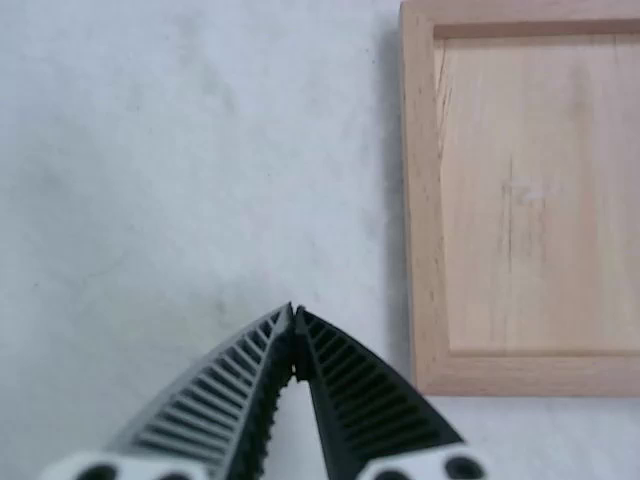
point [50, 213]/point [513, 297] closer to camera	point [513, 297]
range to point [591, 316] (cm)	12.9
point [615, 460] depth (cm)	12.3
